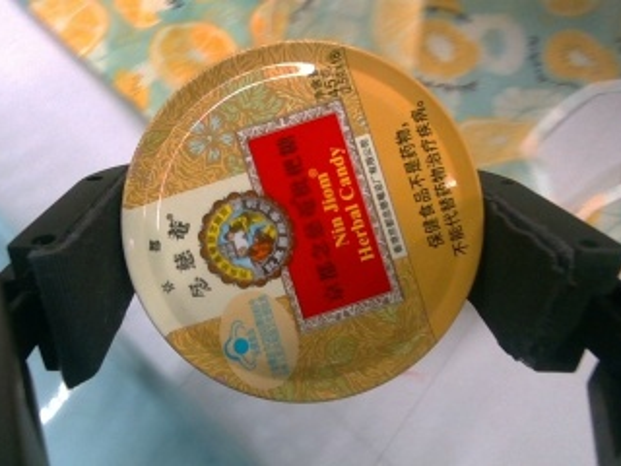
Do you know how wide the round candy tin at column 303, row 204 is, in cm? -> 6.4
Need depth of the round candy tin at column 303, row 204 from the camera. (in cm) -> 7.5
